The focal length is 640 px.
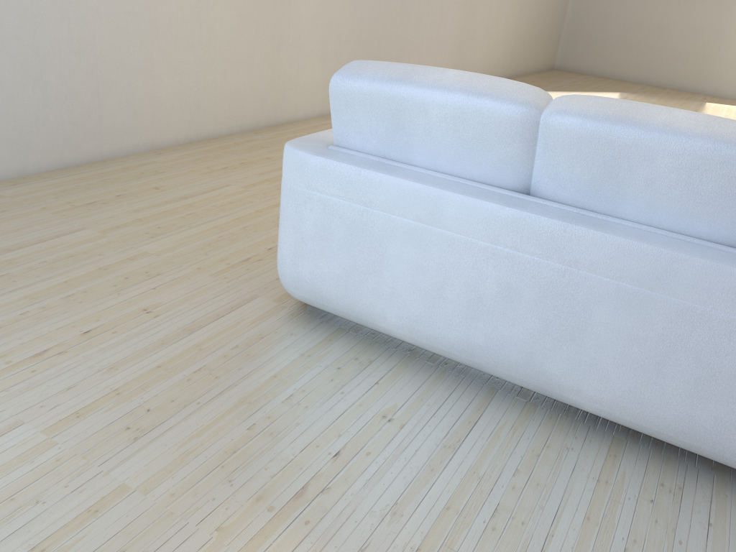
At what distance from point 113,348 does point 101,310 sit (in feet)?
0.78

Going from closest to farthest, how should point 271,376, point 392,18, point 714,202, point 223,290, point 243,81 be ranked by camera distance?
point 714,202 < point 271,376 < point 223,290 < point 243,81 < point 392,18

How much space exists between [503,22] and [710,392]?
7.76m

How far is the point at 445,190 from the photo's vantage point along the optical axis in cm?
173

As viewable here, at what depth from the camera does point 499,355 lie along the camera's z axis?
180 centimetres

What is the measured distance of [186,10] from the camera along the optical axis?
12.1 feet

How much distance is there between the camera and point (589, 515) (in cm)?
147

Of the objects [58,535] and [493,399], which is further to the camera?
[493,399]

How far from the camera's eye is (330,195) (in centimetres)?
192

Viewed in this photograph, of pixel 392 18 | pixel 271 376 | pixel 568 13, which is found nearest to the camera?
pixel 271 376

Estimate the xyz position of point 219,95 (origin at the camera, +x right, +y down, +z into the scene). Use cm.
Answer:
(-96, -117, 414)

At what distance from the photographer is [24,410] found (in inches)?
62.2

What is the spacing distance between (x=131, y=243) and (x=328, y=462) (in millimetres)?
1448

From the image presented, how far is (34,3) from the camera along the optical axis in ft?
9.55

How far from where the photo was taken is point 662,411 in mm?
1618

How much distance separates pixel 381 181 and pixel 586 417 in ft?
2.94

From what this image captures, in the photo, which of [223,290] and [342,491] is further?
[223,290]

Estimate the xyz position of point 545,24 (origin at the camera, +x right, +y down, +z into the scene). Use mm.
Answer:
(2787, -3952, 10028)

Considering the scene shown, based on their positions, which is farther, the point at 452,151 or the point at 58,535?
the point at 452,151

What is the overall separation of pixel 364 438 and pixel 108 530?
63cm

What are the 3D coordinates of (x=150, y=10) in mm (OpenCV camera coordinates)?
(-1185, -1447, 3473)

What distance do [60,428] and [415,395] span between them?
36.4 inches

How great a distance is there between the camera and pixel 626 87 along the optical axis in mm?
9943
